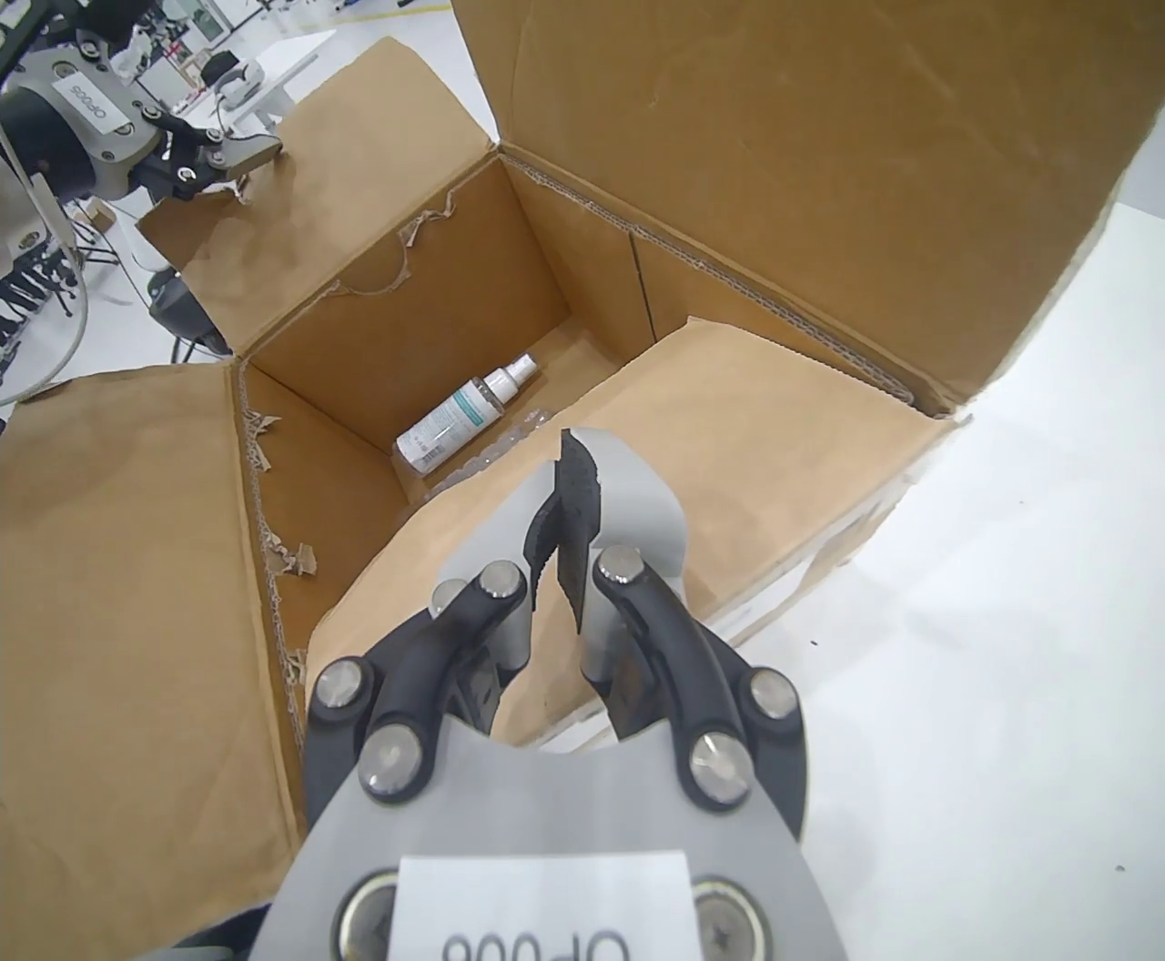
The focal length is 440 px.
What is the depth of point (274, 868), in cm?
12.2
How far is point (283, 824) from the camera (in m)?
0.131
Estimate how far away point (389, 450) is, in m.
0.397
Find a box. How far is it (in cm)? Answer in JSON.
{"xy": [867, 195], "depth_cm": 10.4}
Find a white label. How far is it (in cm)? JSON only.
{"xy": [604, 905], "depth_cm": 4.3}
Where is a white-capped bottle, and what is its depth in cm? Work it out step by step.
Position in the image: (475, 405)
Edge pixels: (405, 461), (533, 360)
Size in the image = √((533 − 405)² + (461 − 360)²) = 163 px
Physical size ≈ 13.3 cm
Depth = focal length × physical size ÷ size in the image = 440 × 13.3 ÷ 163 = 35.9 cm
